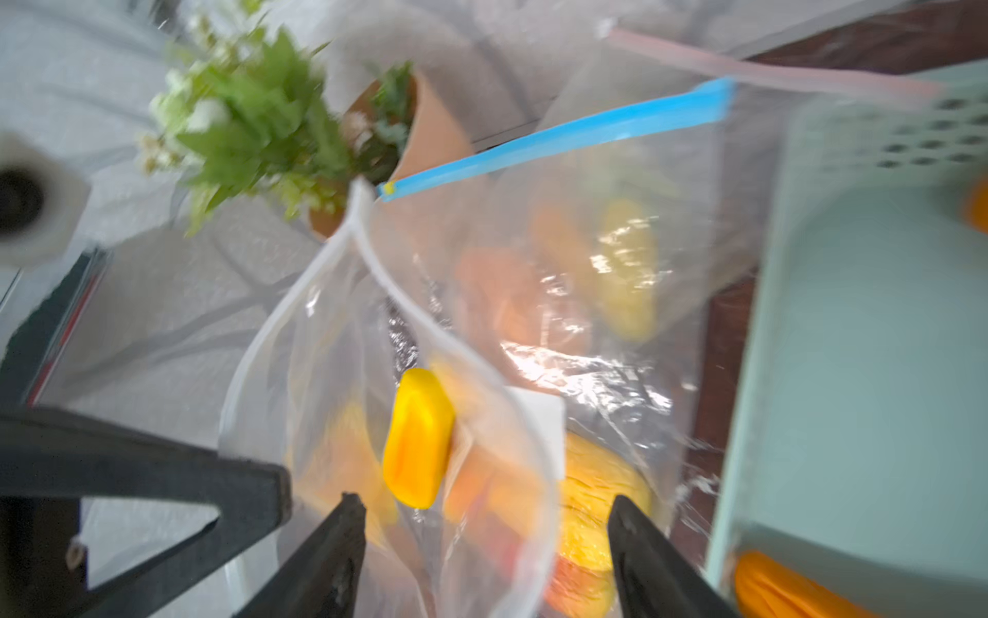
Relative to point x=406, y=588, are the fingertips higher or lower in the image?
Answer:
Higher.
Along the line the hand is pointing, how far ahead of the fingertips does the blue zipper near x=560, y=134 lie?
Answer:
Approx. 5.1 in.
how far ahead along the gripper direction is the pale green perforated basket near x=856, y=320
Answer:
5.8 in.
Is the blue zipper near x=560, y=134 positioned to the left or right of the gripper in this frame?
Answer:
right
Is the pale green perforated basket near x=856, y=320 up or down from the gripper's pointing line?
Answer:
Down.
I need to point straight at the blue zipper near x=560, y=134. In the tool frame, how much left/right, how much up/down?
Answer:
Right 1.5 in, up 3.3 in.
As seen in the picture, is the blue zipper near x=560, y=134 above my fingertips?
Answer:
Yes.
